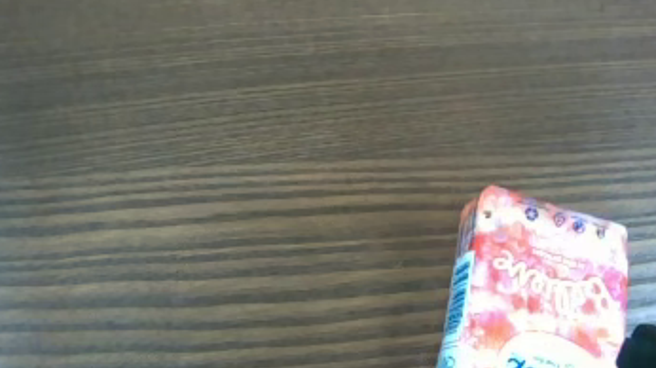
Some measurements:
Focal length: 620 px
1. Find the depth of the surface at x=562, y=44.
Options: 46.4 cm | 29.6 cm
29.6 cm
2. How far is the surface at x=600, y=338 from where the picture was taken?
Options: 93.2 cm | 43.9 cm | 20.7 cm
20.7 cm
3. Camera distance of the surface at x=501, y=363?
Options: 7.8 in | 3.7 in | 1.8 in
7.8 in
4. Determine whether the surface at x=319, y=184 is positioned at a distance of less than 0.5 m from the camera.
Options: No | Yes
Yes
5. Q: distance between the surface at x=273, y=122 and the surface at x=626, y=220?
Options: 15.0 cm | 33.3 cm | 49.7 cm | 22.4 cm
15.0 cm
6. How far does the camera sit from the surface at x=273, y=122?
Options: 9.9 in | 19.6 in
9.9 in
